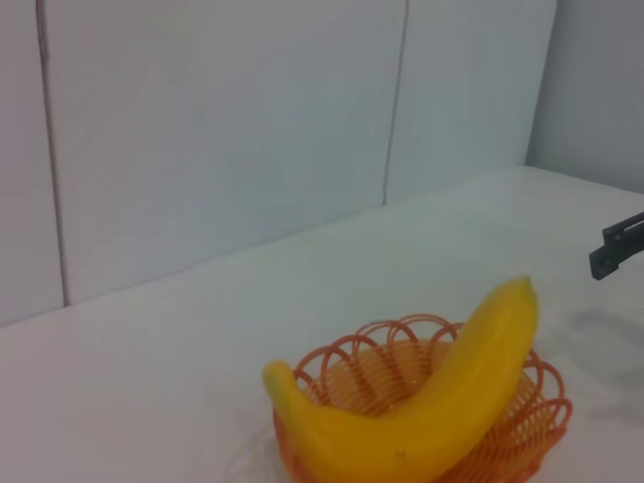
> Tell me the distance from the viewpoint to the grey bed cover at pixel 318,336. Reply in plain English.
I can't answer that: there isn't a grey bed cover in the photo.
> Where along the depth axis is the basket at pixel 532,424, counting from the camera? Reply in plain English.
Seen from the camera, the basket at pixel 532,424 lies at a depth of 0.339 metres.
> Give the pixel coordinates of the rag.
I can't tell, because I don't see any rag.
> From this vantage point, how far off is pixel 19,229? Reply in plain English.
Relative to the camera, pixel 19,229 sits at a depth of 0.427 metres.
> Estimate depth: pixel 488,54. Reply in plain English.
The distance between the lens and pixel 488,54 is 0.784 metres.
